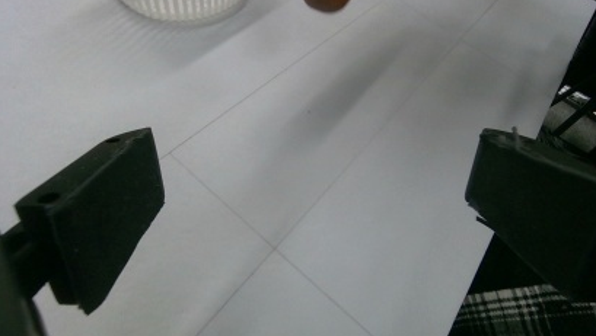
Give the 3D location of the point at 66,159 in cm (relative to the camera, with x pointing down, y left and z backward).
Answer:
(-0.5, 14.2, -19.0)

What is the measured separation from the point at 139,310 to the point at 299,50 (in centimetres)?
22.9

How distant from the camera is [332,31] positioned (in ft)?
0.988

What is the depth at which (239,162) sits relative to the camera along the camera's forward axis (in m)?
0.213

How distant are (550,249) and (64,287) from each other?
0.099 meters

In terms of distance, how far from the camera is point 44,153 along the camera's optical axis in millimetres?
189

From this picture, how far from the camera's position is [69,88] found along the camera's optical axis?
21.5 cm

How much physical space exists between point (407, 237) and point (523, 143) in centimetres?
14.4

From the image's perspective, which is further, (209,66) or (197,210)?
(209,66)

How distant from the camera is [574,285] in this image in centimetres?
6.3

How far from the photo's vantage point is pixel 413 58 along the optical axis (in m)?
0.305

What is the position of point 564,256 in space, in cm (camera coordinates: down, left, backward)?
(1.8, -5.4, -6.4)

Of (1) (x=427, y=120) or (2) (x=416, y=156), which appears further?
(1) (x=427, y=120)

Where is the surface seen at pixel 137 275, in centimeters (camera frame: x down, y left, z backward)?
(5.8, 8.6, -16.7)

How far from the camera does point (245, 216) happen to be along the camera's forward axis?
19.5 cm

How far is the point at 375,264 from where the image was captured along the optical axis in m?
0.197

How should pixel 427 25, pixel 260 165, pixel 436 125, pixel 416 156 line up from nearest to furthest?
1. pixel 260 165
2. pixel 416 156
3. pixel 436 125
4. pixel 427 25

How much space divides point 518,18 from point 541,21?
0.116ft

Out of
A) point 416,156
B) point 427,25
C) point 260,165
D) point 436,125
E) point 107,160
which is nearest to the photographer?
point 107,160

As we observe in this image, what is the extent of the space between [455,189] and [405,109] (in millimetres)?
77

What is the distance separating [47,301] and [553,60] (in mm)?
492

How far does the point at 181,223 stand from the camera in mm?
185

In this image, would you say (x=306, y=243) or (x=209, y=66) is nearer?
(x=306, y=243)
